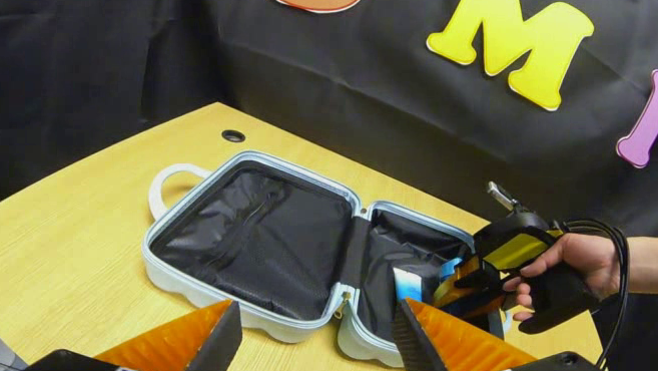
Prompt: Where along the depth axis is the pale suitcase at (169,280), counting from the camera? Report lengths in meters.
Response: 0.286 m from the camera.

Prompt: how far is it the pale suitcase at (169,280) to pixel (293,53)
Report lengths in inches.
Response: They're about 23.2 in apart.

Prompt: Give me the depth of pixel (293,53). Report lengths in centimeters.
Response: Looks like 65.7 cm.

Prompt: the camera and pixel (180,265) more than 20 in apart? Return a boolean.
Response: false

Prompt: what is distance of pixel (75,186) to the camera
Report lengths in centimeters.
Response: It's roughly 35.8 cm from the lens.

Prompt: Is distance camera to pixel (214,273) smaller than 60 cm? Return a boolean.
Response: true

